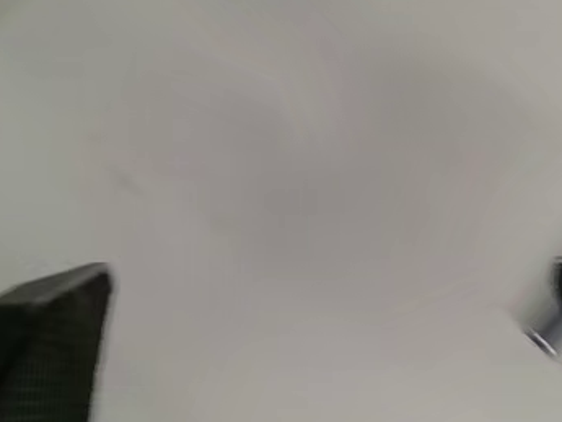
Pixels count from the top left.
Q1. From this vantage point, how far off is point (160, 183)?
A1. approximately 0.213m

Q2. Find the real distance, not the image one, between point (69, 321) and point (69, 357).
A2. approximately 0.005m

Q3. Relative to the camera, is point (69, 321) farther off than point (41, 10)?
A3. no

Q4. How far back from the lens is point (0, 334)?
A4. approximately 0.069m

